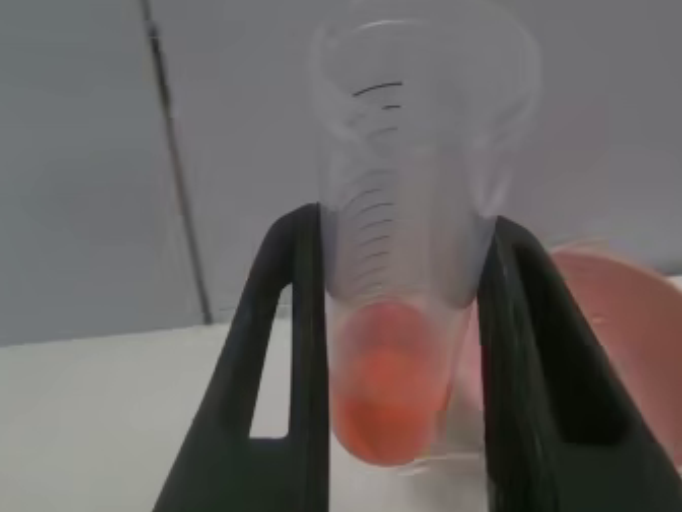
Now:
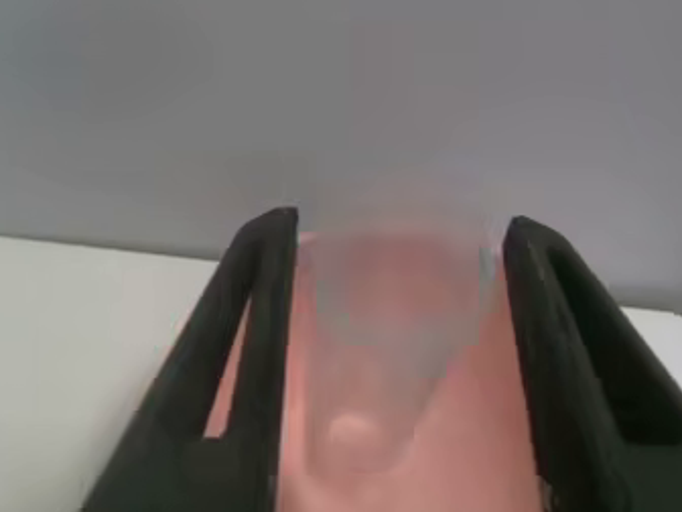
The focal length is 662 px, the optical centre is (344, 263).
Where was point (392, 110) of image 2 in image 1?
[515, 189]
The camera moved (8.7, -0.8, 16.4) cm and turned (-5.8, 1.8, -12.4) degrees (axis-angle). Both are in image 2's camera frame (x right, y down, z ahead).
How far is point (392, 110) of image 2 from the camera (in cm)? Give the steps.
In image 1: (515, 189)
Lens distortion: small
Without the rotation = (515, 189) rotated by (5.8, -1.8, 12.4) degrees = (514, 158)
Shift in x = 514 - 392 = 122 px
Pixels from centre = 514 - 344 = 170 px
Depth = (focal length · move right - pixels from centre · move ahead) / shift = (662 · 8.7 - 170 · 16.4) / 122 = (5759.4 - 2788) / 122 = 2971.4 / 122 = 24.4 cm
